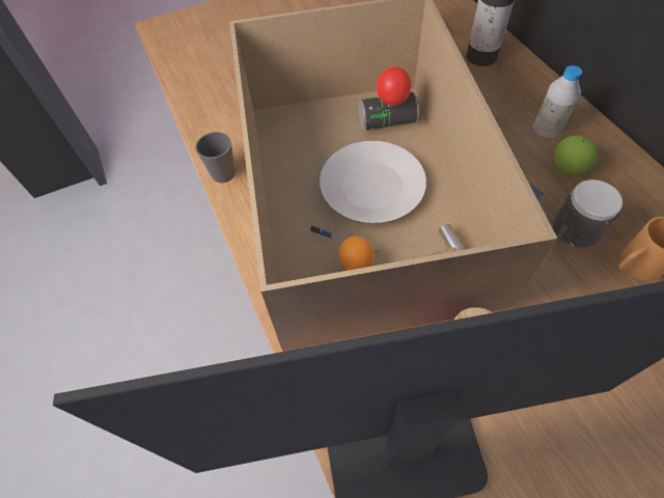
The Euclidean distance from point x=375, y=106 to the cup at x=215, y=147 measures 34.5 centimetres.
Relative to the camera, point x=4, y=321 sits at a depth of 177.4 centimetres.
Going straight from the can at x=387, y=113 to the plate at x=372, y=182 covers 15.8 centimetres.
